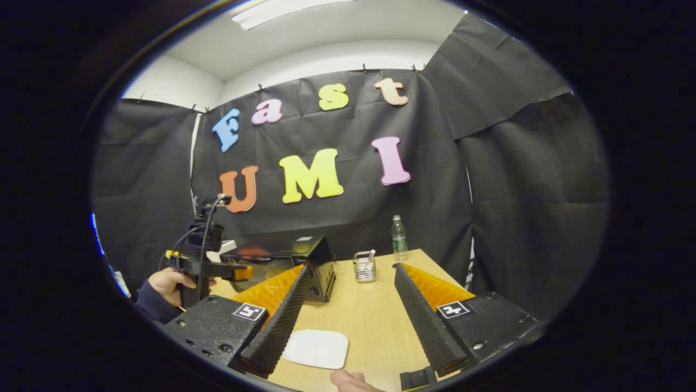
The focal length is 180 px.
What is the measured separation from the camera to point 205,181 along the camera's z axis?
95.0 cm

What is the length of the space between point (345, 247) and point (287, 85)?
4.461 feet

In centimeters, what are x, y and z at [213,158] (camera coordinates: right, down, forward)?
(-100.3, -34.6, 96.8)

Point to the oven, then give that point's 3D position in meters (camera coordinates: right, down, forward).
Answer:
(288, 261), at (-0.159, 0.180, 0.410)

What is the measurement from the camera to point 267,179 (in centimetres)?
95.1

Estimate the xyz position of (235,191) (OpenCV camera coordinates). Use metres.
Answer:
(-0.732, -0.063, 0.951)

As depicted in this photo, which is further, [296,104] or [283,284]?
[296,104]

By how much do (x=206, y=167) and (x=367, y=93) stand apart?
4.277 ft

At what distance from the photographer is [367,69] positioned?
97.9 centimetres

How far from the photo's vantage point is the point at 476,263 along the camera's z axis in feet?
2.57

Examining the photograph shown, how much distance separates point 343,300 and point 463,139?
1037 millimetres

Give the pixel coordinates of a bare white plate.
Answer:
(317, 348)

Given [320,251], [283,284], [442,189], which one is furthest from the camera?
[442,189]

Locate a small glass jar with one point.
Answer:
[365, 267]

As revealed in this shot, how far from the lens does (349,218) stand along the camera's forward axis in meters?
0.92

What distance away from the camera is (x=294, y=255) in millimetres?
410

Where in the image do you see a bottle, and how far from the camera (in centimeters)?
(398,237), 65.7 centimeters

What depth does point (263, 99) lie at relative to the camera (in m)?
0.99

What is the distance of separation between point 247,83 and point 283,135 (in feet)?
3.14

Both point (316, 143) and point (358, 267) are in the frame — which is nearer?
point (358, 267)

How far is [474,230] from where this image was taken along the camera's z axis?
78.9 cm
